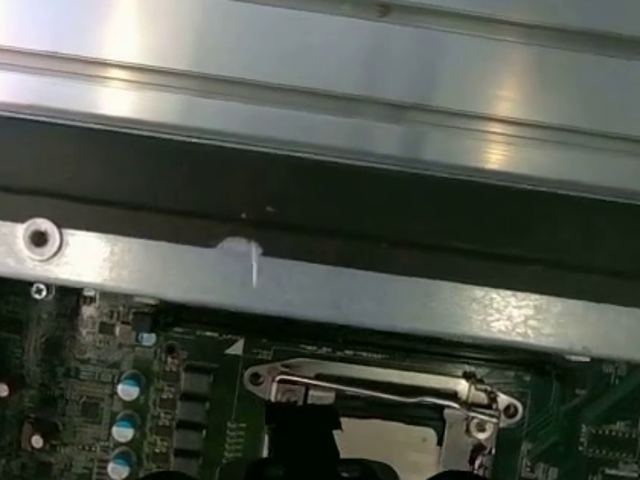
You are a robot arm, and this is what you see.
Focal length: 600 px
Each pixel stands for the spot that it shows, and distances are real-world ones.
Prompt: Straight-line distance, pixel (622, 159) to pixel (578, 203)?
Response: 21 centimeters

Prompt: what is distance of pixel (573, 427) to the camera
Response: 24 centimeters

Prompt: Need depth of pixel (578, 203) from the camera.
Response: 7 centimeters

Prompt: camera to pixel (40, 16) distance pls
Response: 23 centimeters

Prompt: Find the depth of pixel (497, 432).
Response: 24 centimeters

